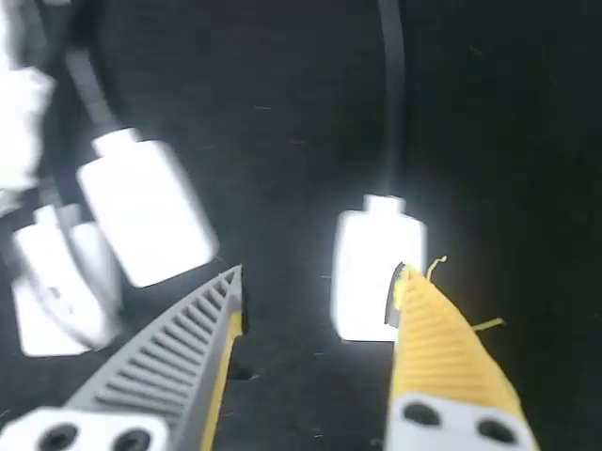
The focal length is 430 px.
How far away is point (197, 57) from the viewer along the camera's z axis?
171 mm

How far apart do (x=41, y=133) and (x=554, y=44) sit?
0.678 feet

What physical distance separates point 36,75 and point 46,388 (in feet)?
0.445

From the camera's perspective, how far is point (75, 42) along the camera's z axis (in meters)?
0.170

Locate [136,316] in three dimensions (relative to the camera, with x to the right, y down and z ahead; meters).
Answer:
(-0.067, 0.042, 0.187)

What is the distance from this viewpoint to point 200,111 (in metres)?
0.175

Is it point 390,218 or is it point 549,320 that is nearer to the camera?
point 390,218

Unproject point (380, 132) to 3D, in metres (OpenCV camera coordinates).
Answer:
(0.037, -0.036, 0.176)

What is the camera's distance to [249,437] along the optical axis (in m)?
0.196

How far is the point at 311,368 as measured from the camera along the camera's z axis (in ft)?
0.628

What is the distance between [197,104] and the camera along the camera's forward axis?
0.174 meters

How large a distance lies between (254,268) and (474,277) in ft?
0.311

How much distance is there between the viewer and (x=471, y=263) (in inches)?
7.24

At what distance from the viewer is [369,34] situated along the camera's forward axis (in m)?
0.170

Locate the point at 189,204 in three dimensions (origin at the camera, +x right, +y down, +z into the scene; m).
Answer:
(-0.039, -0.006, 0.166)

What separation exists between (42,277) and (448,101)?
173 millimetres

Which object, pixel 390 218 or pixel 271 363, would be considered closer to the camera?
pixel 390 218

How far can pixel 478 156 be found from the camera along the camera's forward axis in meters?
0.177

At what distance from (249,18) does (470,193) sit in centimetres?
11.4

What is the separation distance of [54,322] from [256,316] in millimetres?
79

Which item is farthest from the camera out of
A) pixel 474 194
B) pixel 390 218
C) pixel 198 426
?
pixel 474 194

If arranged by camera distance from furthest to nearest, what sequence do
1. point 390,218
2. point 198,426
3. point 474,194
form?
point 474,194 > point 390,218 > point 198,426

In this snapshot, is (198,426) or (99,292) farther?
(99,292)
